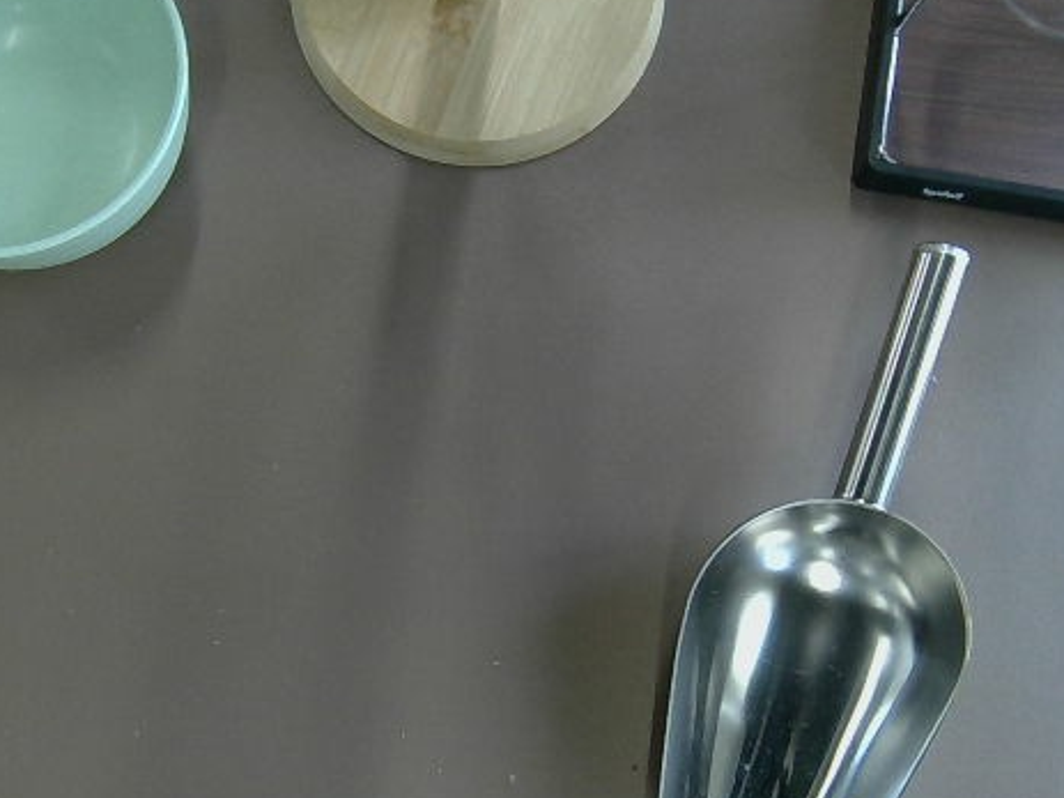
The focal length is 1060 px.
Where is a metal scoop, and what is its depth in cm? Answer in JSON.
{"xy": [823, 638], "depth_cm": 38.0}
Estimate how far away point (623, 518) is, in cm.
40.7
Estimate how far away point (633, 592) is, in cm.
40.3
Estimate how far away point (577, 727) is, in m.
0.396
